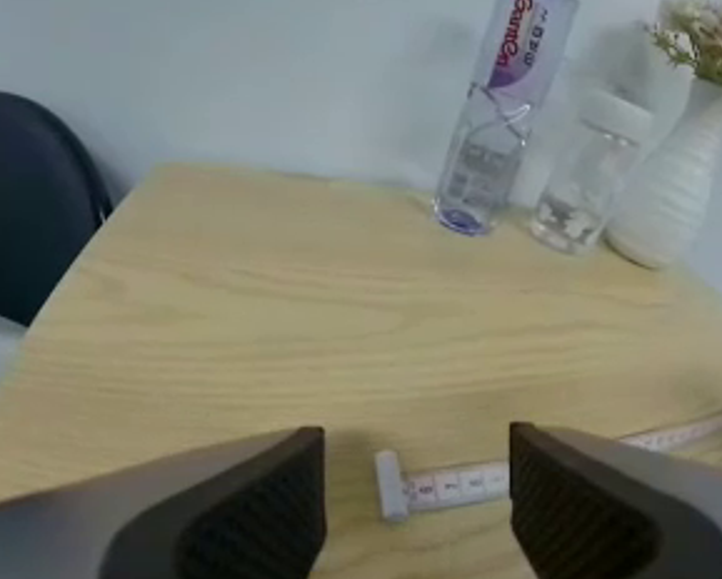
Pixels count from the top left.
The camera sees the point at column 316, row 328 at a depth of 0.196m.
The estimated distance from the point at column 693, row 318 to the point at column 88, row 218 is 0.521m.
The point at column 455, row 213 has a depth from the camera of 0.308m.
The depth of the point at column 693, row 318 is 0.273m.
